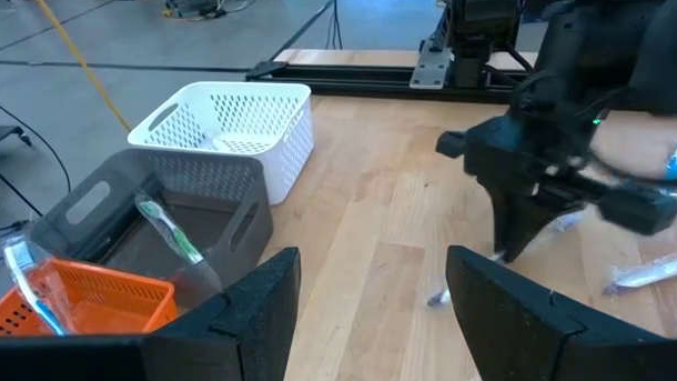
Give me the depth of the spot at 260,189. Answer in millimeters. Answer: 352
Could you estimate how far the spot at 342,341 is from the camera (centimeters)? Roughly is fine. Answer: 30
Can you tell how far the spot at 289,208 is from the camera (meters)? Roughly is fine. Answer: 0.42
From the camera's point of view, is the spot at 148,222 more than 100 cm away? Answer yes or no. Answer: No.
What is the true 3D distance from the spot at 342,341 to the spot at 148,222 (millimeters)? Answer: 284
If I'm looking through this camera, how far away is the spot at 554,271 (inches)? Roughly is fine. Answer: 13
